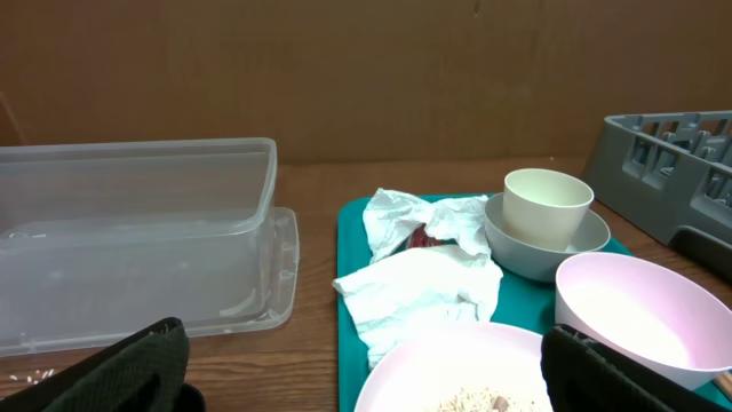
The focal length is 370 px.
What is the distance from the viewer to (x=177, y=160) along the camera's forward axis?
40.8 centimetres

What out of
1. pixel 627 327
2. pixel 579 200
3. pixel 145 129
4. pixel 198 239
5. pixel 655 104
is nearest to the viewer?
pixel 198 239

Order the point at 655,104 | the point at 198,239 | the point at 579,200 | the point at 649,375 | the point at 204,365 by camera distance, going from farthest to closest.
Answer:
the point at 655,104 > the point at 579,200 > the point at 204,365 > the point at 198,239 > the point at 649,375

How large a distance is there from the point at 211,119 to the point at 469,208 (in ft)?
1.33

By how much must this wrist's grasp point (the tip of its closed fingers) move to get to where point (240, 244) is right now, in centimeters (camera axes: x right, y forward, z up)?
(-9.1, 17.4, 0.7)

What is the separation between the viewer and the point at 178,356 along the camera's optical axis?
0.298ft

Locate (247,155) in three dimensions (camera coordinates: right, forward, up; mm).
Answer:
(-132, 409, 58)

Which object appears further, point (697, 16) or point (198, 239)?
point (697, 16)

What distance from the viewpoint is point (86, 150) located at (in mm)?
393

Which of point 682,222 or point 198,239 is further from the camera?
point 682,222

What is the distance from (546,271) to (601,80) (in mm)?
422

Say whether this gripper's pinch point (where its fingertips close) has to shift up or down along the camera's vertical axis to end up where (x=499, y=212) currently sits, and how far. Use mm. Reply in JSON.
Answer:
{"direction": "up", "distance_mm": 28}

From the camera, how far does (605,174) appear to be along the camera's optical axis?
509 millimetres

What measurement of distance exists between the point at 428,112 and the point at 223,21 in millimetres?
323

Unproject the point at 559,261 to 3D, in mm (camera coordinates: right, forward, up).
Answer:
(176, 337, -49)

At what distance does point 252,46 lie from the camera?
0.52m

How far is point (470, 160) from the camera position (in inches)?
25.06

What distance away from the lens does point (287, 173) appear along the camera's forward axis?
1.927ft

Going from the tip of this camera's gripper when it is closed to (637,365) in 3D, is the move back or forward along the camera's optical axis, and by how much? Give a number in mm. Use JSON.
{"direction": "back", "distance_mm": 25}

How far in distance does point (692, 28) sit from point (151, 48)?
2.644ft

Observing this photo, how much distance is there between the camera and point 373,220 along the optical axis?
43.5cm

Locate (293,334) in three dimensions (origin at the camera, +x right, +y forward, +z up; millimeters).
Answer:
(-62, 311, -107)

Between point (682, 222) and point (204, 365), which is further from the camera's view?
point (682, 222)

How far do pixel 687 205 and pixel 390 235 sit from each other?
0.33 meters

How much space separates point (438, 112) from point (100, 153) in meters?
0.46

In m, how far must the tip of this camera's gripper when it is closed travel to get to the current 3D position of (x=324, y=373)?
0.21

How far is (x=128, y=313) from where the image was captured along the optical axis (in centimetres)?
29.6
